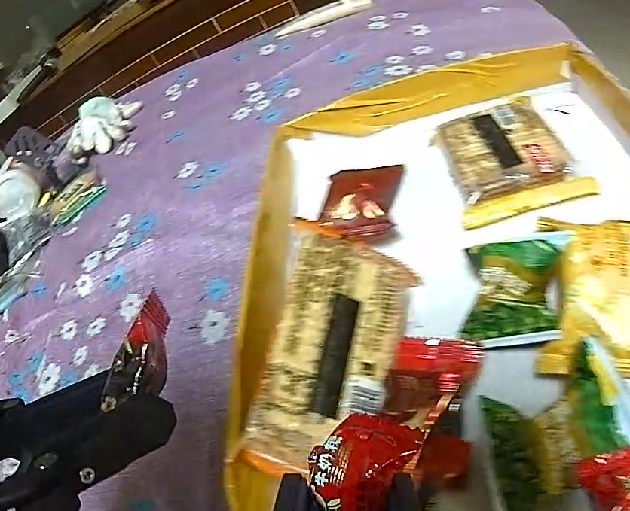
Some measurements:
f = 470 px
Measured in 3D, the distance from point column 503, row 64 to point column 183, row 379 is 0.309m.
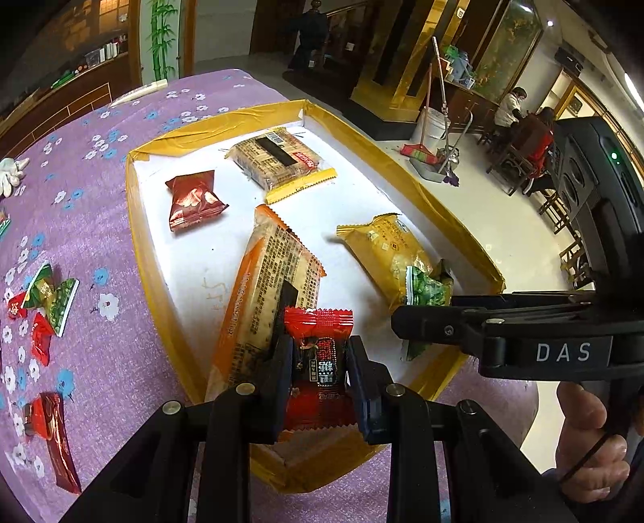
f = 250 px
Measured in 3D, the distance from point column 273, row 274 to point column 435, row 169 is 2.062m.
